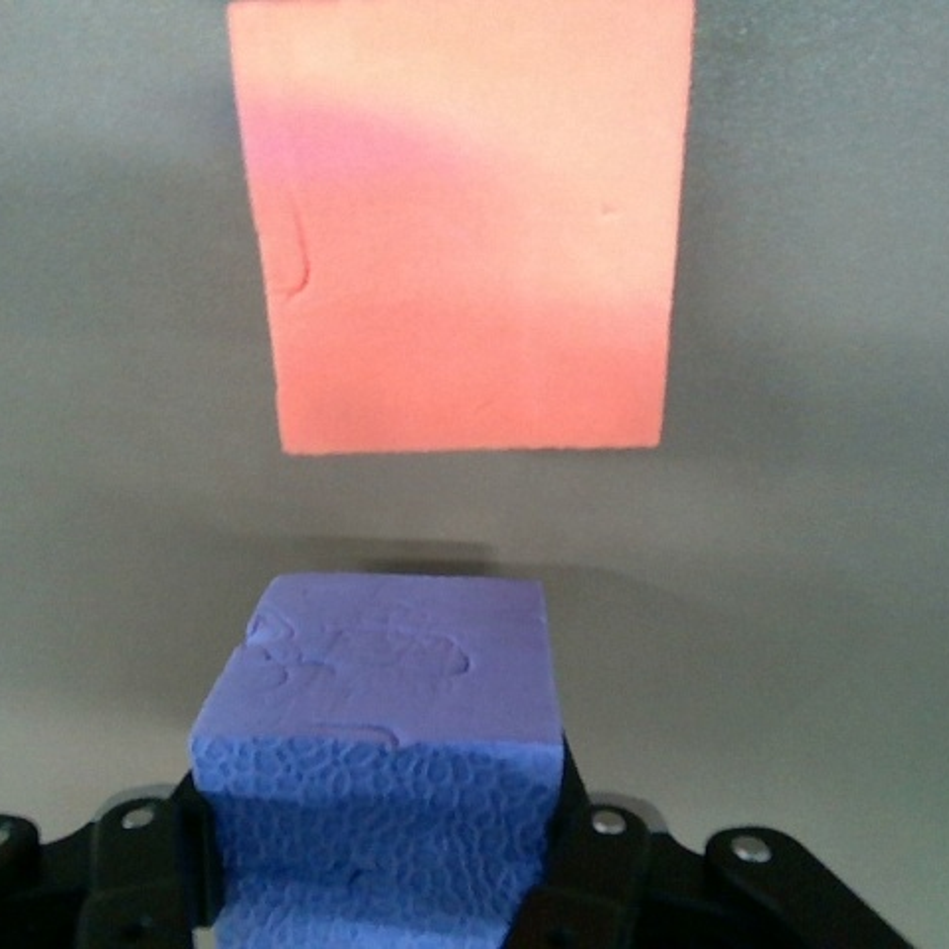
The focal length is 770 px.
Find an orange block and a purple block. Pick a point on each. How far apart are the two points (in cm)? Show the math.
Orange block: pixel (469, 226), depth ≈ 10.4 cm
Purple block: pixel (378, 774), depth ≈ 11.8 cm
Difference across the image ≈ 8.1 cm
Depth difference = 11.8 - 10.4 = 1.4 cm
Total distance = √(difference across the image² + depth difference²) = √(8.1² + 1.4²) = 8.2 cm
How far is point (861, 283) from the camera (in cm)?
16.0
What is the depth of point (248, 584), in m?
0.198
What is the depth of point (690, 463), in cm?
17.8
